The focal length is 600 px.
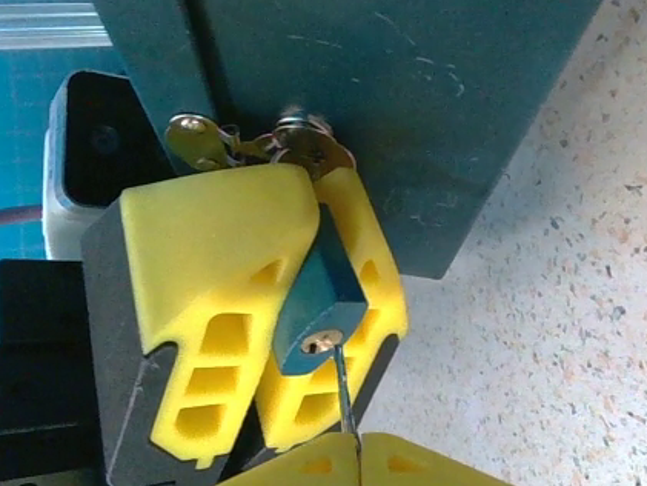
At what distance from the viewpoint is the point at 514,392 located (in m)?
0.23

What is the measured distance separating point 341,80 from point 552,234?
118 millimetres

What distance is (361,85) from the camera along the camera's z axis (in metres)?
0.10

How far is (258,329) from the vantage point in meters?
0.11

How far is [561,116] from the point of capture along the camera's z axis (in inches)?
7.20

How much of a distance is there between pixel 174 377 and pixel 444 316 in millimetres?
213

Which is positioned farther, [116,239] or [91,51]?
[91,51]

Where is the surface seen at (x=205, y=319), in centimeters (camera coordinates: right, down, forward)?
(-2.0, 1.3, 10.1)

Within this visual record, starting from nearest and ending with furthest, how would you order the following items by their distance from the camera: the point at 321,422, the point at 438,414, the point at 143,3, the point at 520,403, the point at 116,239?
the point at 143,3 < the point at 116,239 < the point at 321,422 < the point at 520,403 < the point at 438,414

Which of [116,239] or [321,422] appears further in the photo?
[321,422]

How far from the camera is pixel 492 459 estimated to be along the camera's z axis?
0.853 feet

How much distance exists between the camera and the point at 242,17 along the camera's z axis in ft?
0.30

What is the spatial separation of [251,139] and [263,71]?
1.7 cm

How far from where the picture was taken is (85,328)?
15.4cm

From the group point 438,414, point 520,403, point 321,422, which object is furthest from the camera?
point 438,414

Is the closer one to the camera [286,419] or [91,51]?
[286,419]

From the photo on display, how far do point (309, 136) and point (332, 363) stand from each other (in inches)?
1.81

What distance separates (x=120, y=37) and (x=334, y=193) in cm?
4.4

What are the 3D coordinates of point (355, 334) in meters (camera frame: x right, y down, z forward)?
(0.007, 0.019, 0.123)

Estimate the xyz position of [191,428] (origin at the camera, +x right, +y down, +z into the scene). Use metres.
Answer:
(-0.026, 0.036, 0.118)

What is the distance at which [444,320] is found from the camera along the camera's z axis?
0.985 feet

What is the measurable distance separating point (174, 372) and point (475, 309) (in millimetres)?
183

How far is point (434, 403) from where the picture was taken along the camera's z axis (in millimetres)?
329
